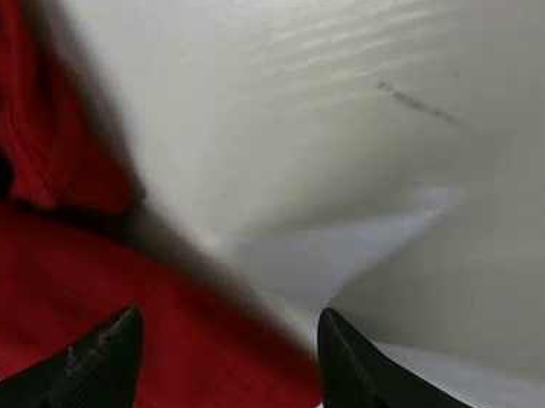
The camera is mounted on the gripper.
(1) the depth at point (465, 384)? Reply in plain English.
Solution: Looking through the camera, point (465, 384) is about 13 cm away.
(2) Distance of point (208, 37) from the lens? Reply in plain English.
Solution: Looking through the camera, point (208, 37) is about 12 cm away.
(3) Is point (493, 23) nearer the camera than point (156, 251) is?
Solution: yes
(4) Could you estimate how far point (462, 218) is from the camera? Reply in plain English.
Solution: From the lens, point (462, 218) is about 11 cm away.
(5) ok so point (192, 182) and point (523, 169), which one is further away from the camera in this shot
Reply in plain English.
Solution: From the camera's viewpoint, the farther of point (192, 182) and point (523, 169) is point (192, 182).
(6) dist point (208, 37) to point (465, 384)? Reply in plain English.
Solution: The Euclidean distance from point (208, 37) to point (465, 384) measures 10 cm.
